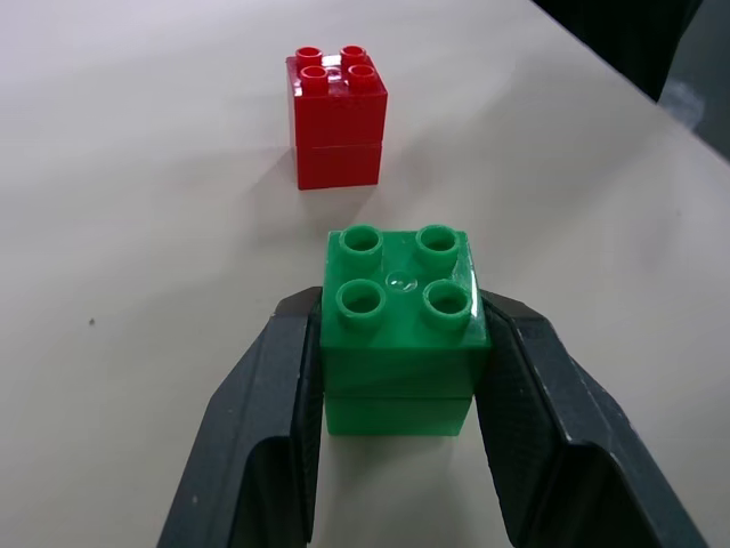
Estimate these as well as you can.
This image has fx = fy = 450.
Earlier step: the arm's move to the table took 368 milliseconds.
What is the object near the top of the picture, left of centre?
A stack of red toy bricks
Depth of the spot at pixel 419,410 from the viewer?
The camera is 9.7 cm from the spot at pixel 419,410.
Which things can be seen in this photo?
Green toy bricks, red toy bricks, a dark two-fingered gripper and a pale tabletop are in view.
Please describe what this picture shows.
A dark gripper has its two fingers on either side of some stacked green toy bricks, with stacked red toy bricks standing farther back on a pale surface.
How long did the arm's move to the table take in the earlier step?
The move took 368 milliseconds.
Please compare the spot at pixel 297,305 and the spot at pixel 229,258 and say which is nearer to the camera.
Looks like the spot at pixel 297,305.
